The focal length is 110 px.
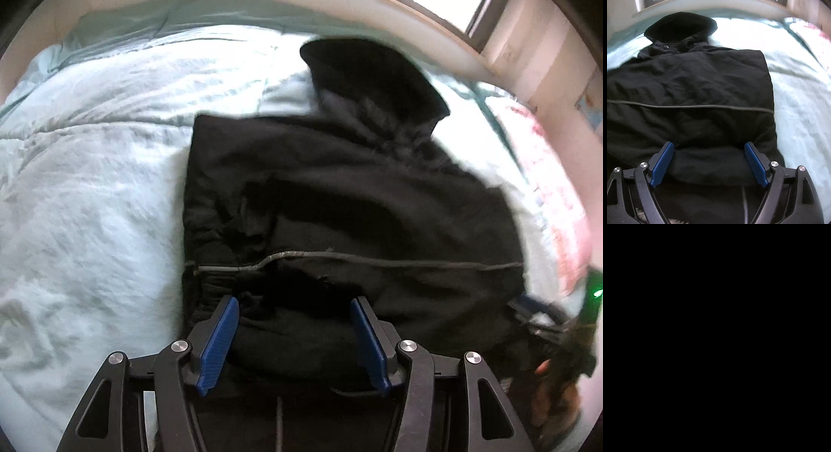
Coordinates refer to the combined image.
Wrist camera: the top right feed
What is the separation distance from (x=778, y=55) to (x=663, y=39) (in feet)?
1.23

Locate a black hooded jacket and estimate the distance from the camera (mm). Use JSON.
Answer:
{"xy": [682, 82], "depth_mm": 146}

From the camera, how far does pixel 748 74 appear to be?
152 mm

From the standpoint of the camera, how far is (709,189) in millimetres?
96

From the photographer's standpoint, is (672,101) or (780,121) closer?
(672,101)

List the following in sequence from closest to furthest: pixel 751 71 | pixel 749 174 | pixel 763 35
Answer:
pixel 749 174, pixel 751 71, pixel 763 35

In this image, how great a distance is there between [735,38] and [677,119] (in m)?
0.36

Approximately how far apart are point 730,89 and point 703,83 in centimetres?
3.8

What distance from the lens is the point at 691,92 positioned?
138 mm

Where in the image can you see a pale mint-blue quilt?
(802, 110)

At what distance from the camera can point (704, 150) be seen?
12.0 cm

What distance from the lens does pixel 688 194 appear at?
0.09m

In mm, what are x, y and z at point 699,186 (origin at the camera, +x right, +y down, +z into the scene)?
(-21, 85, 97)

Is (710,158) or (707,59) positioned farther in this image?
(707,59)

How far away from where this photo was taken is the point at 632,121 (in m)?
0.12

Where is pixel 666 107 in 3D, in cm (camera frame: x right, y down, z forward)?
(-6.9, -0.7, 13.0)

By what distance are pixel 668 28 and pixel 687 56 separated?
0.791 ft

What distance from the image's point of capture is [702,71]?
0.15 m

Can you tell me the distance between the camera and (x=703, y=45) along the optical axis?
225 mm
